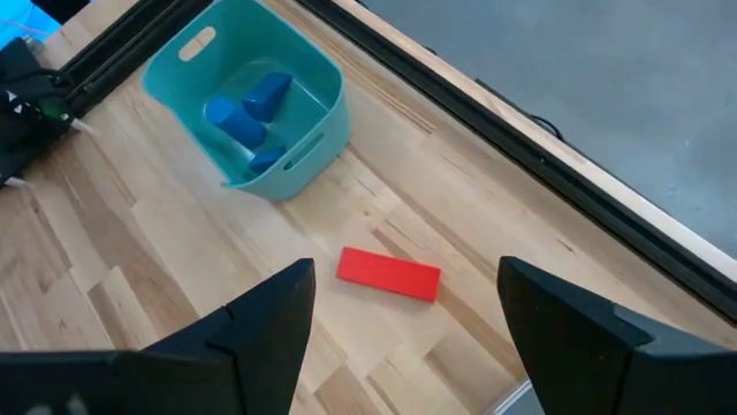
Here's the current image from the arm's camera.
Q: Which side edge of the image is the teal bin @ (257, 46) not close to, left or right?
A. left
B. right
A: B.
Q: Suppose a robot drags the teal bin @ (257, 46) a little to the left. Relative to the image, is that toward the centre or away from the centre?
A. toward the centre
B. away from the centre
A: B.
